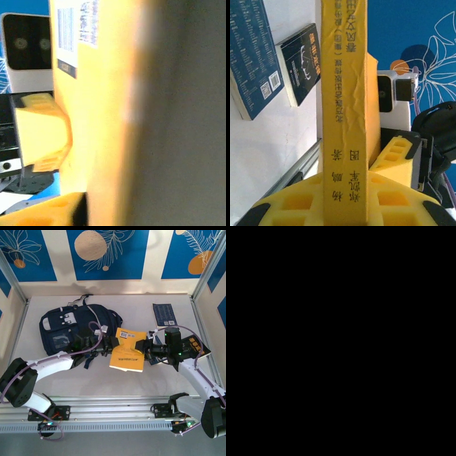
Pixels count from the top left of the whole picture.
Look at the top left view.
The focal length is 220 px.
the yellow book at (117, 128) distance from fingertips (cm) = 5.3
